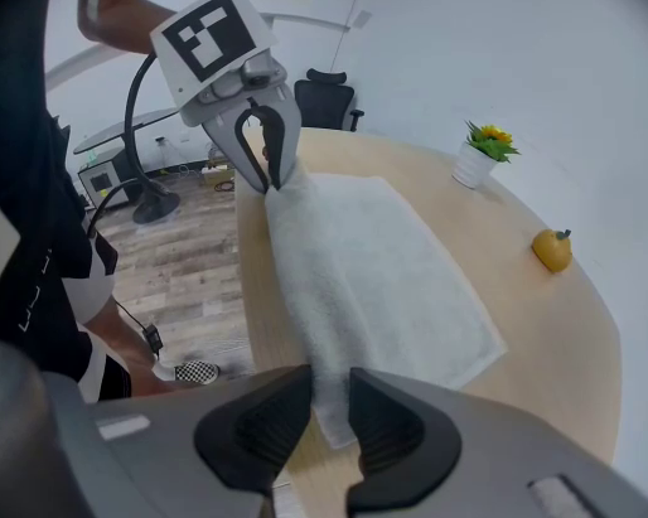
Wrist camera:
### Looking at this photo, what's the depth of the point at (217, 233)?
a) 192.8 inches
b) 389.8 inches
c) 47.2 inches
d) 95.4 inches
c)

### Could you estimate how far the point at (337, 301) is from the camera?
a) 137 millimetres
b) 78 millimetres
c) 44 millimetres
a)

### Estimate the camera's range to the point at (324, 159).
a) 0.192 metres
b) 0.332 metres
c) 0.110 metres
b)

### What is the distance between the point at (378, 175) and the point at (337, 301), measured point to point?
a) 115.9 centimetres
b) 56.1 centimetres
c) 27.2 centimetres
c)

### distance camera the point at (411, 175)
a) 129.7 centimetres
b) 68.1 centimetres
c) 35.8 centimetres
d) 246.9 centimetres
c)

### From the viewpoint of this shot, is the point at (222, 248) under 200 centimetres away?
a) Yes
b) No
a)

